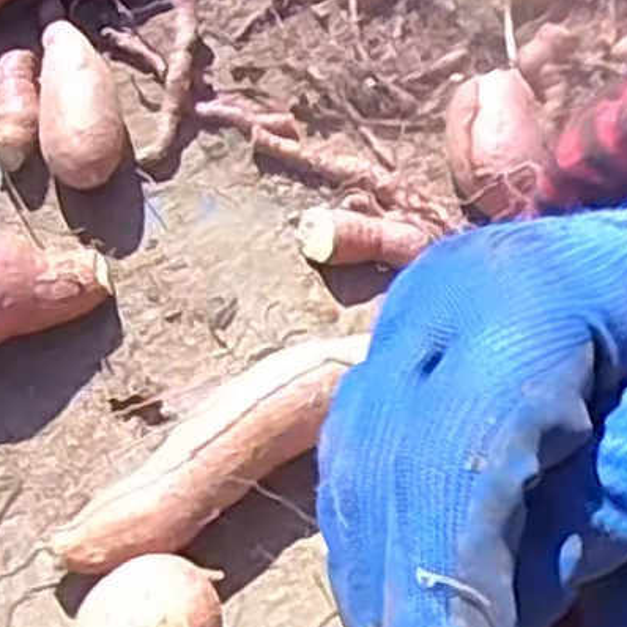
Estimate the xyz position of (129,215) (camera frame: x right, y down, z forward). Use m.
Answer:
(-0.078, -0.042, 0.438)

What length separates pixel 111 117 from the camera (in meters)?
0.417

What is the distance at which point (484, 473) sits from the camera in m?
0.182

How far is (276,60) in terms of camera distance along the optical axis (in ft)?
1.560

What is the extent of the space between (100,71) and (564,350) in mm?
287

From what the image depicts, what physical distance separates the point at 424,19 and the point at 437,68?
3.4 cm

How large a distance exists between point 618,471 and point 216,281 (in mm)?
253

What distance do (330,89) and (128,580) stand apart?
0.753 ft

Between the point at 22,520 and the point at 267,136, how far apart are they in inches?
7.34

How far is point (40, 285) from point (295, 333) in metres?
0.106

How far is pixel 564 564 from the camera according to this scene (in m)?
0.197

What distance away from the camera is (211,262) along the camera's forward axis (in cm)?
43.6

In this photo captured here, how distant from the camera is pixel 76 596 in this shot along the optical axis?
1.255ft

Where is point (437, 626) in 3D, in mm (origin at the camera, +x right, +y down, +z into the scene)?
(19, 49, 179)

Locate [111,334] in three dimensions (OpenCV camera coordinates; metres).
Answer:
(-0.082, 0.008, 0.417)

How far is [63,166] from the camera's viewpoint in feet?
1.347

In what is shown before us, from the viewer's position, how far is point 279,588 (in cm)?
39.4

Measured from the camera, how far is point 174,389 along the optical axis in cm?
41.3
